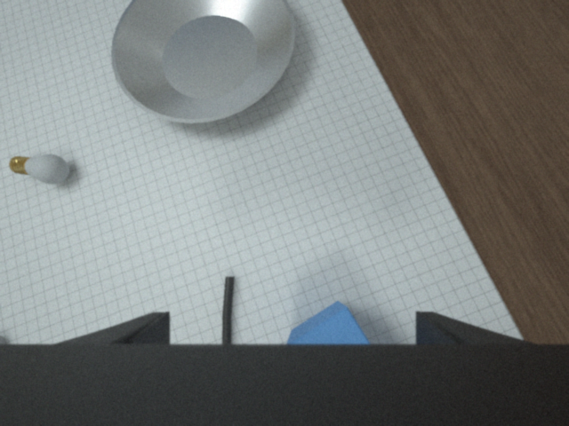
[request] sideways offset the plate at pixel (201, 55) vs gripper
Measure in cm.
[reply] left 7.5 cm
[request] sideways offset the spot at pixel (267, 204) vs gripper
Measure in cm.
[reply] left 1.8 cm
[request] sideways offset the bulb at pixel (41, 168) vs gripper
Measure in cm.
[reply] left 18.2 cm
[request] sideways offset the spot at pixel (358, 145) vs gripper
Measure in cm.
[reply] right 5.1 cm
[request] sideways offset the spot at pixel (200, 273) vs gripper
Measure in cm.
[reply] left 6.5 cm
